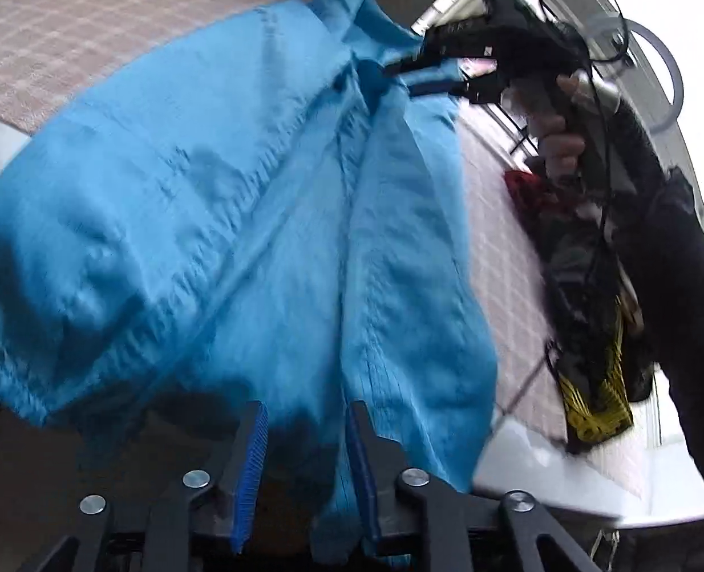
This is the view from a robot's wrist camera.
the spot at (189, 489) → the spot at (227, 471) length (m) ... 0.012
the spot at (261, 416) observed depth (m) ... 0.108
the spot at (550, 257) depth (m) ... 0.476
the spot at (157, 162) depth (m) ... 0.165
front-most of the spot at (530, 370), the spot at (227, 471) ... spot at (227, 471)
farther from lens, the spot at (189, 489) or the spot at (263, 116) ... spot at (263, 116)
